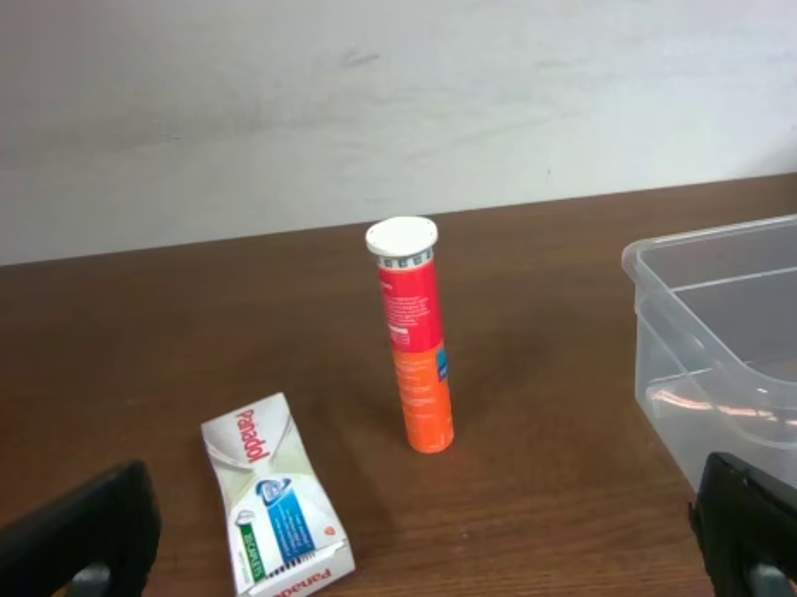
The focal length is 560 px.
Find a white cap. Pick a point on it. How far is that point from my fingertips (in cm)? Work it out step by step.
Where the fingertips would meet: at (426, 487), depth ≈ 9.5 cm
White cap: at (401, 236), depth ≈ 26.7 cm
Forward = object depth − fingertip depth = 26.7 − 9.5 = 17.2 cm
Right of the fingertips ≈ -1.4 cm
Down from the fingertips ≈ -5.9 cm
Straight-line distance = √(forward² + right² + down²) = √(17.2² + (-1.4)² + (-5.9)²) = 18.2 cm
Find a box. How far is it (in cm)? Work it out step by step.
Location: (286, 535)
Edges: (225, 515), (321, 485)
Apparent size = √((321 − 225)² + (515 − 485)²) = 101 px
Physical size ≈ 4.6 cm
Distance from the camera = focal length × physical size ÷ apparent size = 560 × 4.6 ÷ 101 = 25.5 cm
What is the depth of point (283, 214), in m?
0.635
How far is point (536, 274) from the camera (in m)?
0.494
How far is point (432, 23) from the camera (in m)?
0.541
